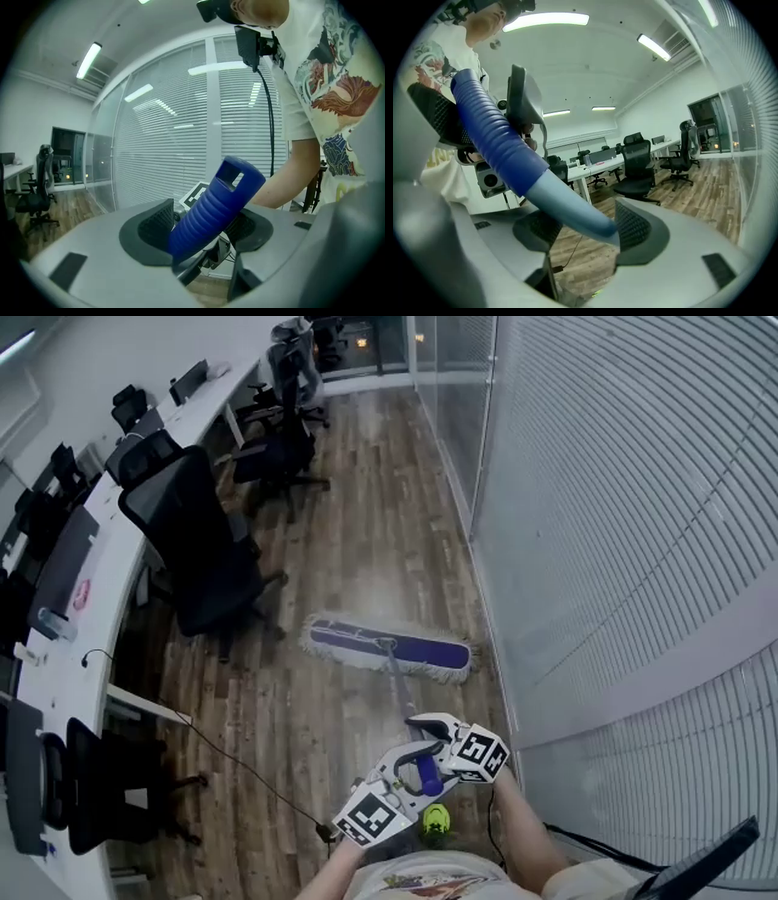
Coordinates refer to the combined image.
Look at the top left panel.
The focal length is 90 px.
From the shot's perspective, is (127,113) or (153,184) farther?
(127,113)

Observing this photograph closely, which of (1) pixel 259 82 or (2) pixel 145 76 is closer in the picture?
(1) pixel 259 82

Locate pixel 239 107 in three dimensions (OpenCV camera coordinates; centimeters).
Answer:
(30.9, -32.0, 55.3)

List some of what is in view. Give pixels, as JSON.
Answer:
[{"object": "blue grip", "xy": [211, 202]}]

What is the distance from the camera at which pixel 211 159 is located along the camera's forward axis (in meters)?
0.60

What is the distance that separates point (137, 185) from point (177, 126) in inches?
29.52

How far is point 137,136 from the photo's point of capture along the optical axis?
34.49 inches

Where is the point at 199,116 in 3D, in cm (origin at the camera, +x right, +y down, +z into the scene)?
(3.3, -27.9, 65.3)

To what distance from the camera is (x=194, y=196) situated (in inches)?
6.67

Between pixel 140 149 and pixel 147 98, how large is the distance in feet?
1.95

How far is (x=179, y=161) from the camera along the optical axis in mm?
685

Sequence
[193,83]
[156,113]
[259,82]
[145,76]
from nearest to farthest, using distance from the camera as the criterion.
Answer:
[259,82]
[193,83]
[156,113]
[145,76]

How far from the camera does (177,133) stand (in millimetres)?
704

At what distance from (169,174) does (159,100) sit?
73.4 centimetres

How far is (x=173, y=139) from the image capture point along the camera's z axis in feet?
2.34

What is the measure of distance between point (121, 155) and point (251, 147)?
53.56 inches

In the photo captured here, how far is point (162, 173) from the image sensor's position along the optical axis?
0.73 m

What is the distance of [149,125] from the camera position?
82.2cm
